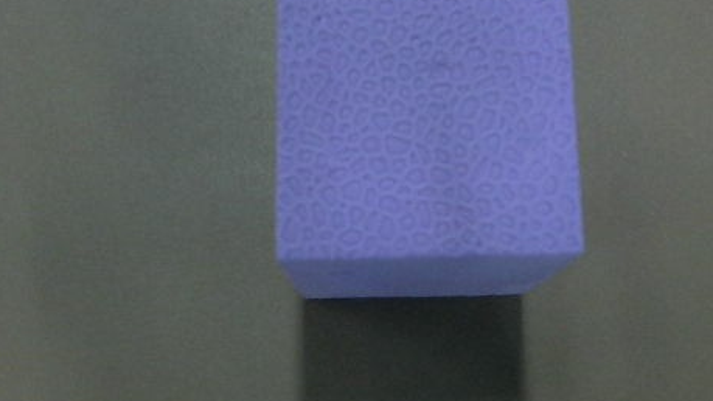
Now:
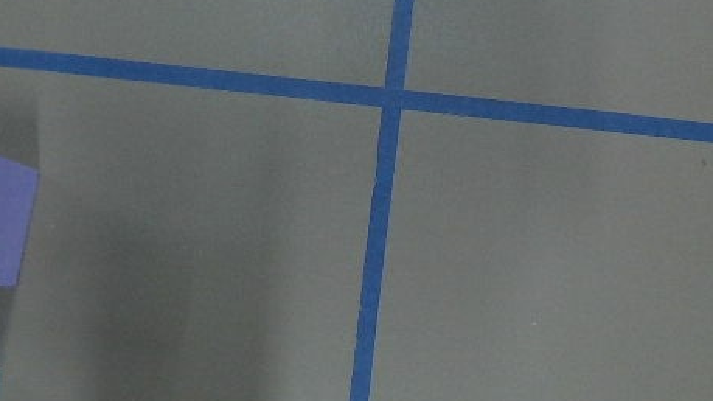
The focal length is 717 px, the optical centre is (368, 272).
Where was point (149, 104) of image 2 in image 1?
out of view
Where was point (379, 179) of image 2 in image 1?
out of view
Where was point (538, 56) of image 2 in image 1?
out of view
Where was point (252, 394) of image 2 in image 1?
out of view
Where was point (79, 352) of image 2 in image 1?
[667, 387]
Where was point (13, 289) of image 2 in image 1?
[516, 301]
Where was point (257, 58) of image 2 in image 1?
out of view
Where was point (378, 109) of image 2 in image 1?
out of view
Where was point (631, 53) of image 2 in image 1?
out of view
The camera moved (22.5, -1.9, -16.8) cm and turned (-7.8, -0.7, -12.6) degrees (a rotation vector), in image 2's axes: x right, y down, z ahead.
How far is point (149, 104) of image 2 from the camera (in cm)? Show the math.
Match in image 1: out of view, so can't triangulate
Estimated depth ≈ 36.7 cm
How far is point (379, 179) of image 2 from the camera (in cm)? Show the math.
Match in image 1: out of view, so can't triangulate
Estimated depth ≈ 36.8 cm
